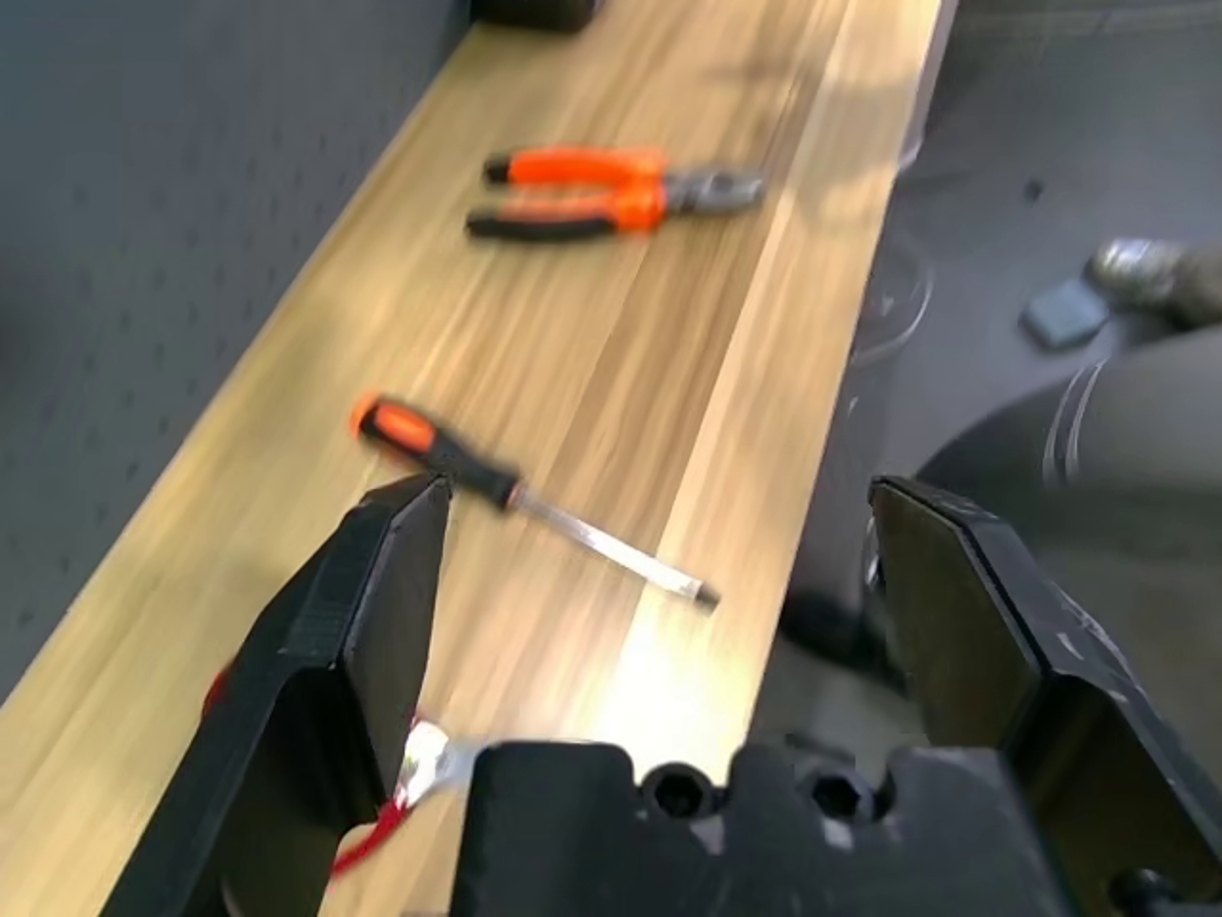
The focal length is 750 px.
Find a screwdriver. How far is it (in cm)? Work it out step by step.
Location: (388, 421)
Endpoints: (357, 407), (715, 593)
Apparent span = √((715 − 357)² + (593 − 407)²) = 403 px
True span ≈ 17.6 cm
Distance = focal length × true span / apparent span = 750 × 17.6 / 403 = 32.8 cm
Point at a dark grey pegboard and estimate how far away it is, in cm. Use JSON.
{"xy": [188, 144], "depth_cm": 32.2}
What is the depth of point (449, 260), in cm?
39.8
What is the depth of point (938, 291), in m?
1.080
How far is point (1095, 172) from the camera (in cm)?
114.7
